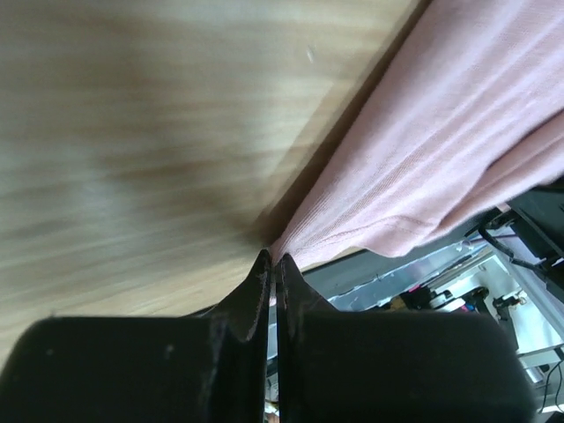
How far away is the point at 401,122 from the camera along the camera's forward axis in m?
0.10

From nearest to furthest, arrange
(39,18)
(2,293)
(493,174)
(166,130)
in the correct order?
1. (39,18)
2. (166,130)
3. (2,293)
4. (493,174)

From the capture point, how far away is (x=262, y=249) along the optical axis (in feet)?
0.48

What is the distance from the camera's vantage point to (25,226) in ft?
0.23

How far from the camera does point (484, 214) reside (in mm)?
379

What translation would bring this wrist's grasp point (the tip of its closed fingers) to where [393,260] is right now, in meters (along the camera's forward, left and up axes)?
(0.189, -0.112, -0.028)

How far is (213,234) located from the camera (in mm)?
116

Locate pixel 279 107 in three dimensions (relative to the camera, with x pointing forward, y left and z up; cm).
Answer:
(7.6, 0.1, 2.3)

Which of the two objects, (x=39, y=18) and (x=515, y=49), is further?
(x=515, y=49)

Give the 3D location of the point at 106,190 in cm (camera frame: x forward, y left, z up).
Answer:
(7.3, 3.8, 0.5)

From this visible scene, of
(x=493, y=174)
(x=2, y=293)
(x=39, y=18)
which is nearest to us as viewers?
(x=39, y=18)

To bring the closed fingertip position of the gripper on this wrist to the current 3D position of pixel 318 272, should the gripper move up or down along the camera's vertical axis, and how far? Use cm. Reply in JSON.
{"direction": "down", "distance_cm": 2.2}

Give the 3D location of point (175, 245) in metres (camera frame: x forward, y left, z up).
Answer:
(0.110, 0.034, -0.010)

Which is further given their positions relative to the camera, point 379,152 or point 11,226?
point 379,152

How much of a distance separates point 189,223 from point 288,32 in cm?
6.1

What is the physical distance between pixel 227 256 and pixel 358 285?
0.26 metres

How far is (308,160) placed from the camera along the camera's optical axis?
103 millimetres

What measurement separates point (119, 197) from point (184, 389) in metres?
0.06

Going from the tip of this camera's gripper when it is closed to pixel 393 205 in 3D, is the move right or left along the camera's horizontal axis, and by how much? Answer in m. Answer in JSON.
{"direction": "right", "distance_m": 0.060}

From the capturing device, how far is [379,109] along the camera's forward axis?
90 millimetres

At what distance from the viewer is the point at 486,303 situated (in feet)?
4.26

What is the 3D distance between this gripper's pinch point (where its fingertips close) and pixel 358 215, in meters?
0.04

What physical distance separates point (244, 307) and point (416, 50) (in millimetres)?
73

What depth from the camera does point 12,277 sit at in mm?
84

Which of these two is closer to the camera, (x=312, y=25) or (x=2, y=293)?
(x=312, y=25)

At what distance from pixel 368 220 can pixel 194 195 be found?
4.35 inches

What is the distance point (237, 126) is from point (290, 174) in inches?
1.29
